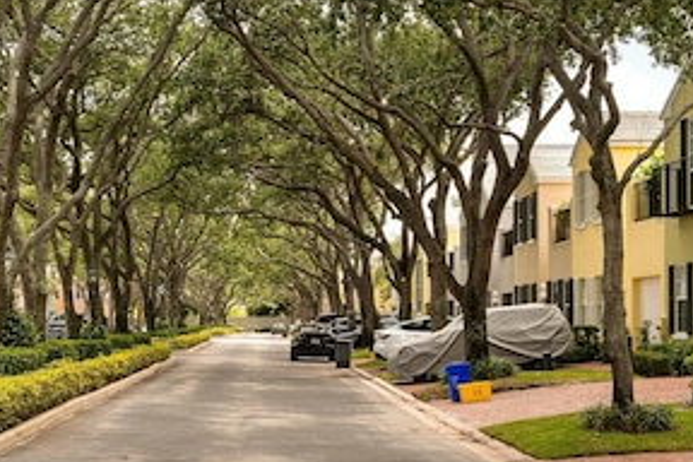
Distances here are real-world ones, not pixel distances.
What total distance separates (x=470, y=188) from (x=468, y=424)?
959 centimetres

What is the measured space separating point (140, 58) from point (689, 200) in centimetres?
1444

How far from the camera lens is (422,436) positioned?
19205 mm

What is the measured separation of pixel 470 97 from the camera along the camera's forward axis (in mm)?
31970

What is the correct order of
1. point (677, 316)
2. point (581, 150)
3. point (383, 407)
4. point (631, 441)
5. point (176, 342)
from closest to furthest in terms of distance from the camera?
point (631, 441)
point (383, 407)
point (677, 316)
point (581, 150)
point (176, 342)

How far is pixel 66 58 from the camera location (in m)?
25.2

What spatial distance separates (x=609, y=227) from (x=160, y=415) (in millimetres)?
8870

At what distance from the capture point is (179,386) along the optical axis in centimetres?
3175

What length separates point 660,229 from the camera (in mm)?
36275

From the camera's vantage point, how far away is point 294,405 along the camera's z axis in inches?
995

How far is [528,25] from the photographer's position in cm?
1909

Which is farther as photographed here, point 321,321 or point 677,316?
point 321,321

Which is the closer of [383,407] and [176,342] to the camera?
[383,407]

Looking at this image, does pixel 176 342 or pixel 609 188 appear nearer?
pixel 609 188

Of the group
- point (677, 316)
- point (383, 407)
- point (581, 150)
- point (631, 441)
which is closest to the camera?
point (631, 441)

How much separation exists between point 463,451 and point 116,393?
12944mm

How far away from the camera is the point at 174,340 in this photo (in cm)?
6221

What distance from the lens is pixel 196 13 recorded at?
3285 cm

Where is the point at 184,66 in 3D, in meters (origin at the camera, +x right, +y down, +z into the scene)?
(-4.26, -4.31, 33.93)

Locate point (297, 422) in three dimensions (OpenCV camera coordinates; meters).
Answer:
(-0.81, 3.17, 21.19)

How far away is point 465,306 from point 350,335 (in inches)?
971

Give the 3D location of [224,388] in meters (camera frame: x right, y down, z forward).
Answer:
(-2.92, 3.79, 30.71)

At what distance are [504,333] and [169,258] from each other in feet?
140
